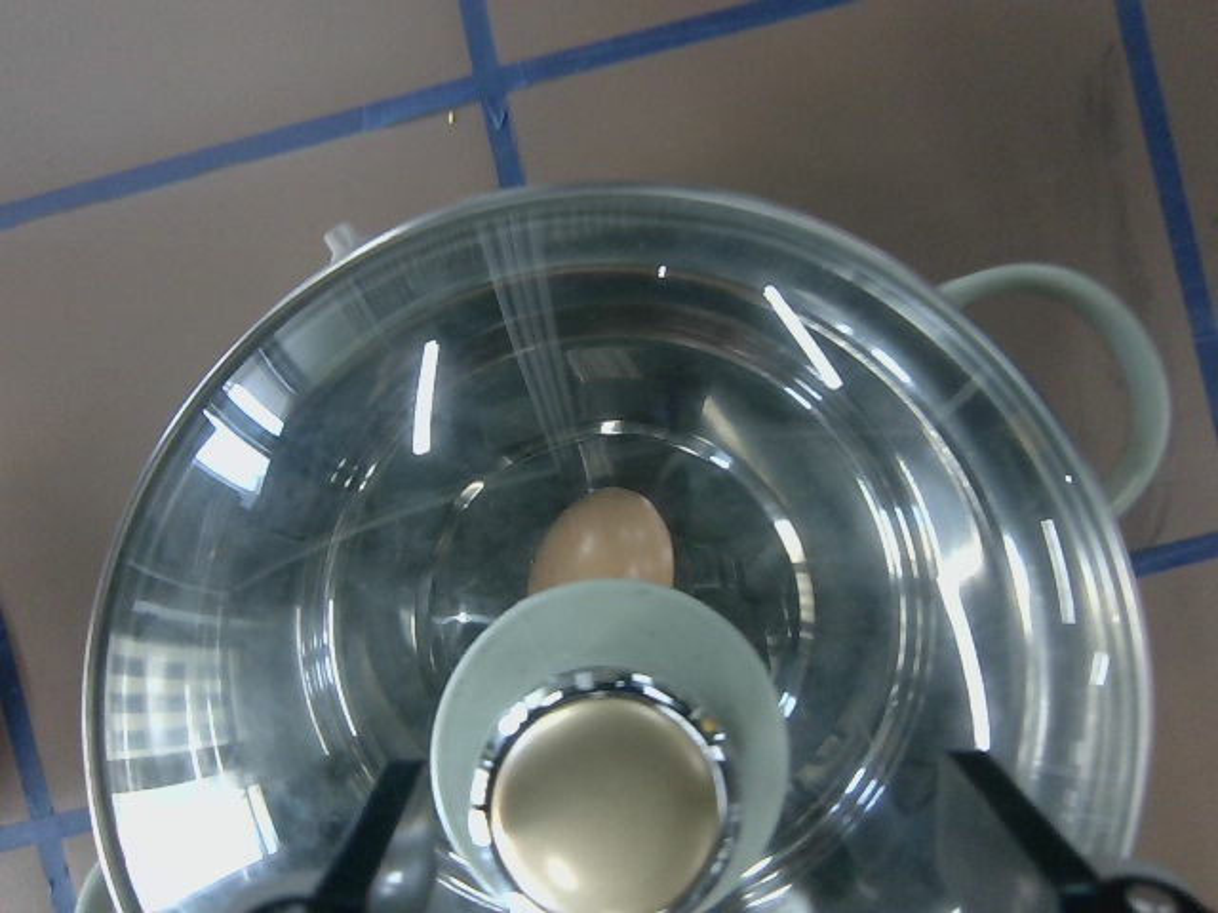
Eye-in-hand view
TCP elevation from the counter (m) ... 0.18
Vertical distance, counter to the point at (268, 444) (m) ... 0.12
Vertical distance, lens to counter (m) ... 0.34
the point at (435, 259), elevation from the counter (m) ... 0.13
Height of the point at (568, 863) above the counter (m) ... 0.19
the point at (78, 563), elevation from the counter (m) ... 0.00
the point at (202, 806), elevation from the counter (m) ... 0.12
